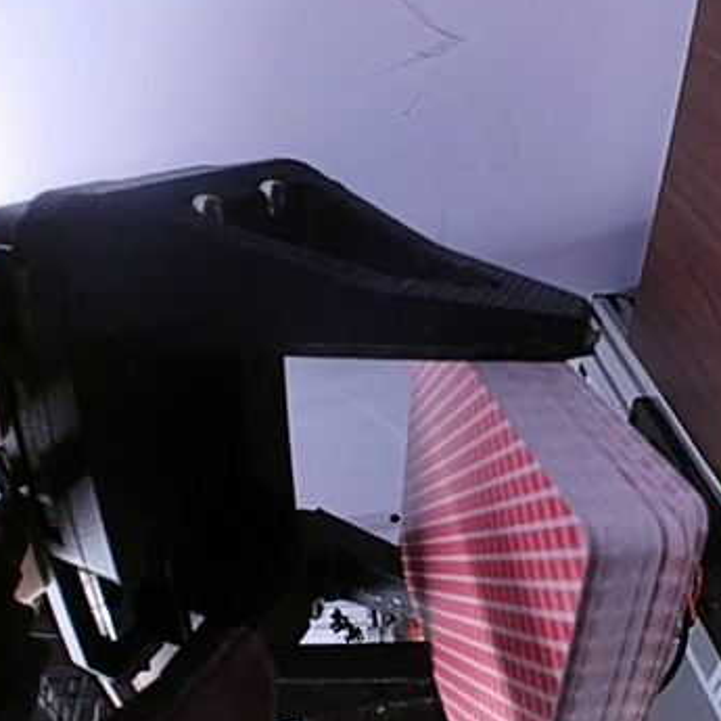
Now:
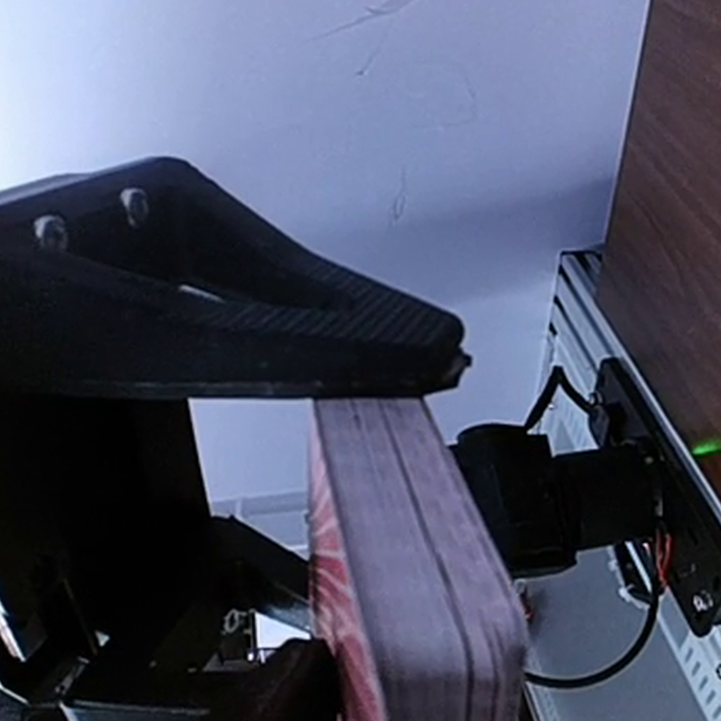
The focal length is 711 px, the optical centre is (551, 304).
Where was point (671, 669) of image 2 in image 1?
[699, 702]
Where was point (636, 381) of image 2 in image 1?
[669, 419]
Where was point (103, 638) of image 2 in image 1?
[197, 619]
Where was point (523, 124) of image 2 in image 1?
[561, 168]
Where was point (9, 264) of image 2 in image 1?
[174, 235]
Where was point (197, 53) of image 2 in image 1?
[247, 87]
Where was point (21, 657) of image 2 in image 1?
[112, 635]
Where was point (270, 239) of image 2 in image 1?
[397, 239]
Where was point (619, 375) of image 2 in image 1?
[652, 413]
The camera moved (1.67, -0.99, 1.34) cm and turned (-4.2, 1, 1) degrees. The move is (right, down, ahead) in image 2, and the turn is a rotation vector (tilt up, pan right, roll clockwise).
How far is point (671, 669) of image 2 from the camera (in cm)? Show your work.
Match in image 1: (699, 702)
Lens distortion: too large to triangulate
Estimated depth ~ 43.4 cm
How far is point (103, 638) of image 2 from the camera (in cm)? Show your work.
Match in image 1: (197, 619)
Lens distortion: too large to triangulate
Estimated depth ~ 11.8 cm
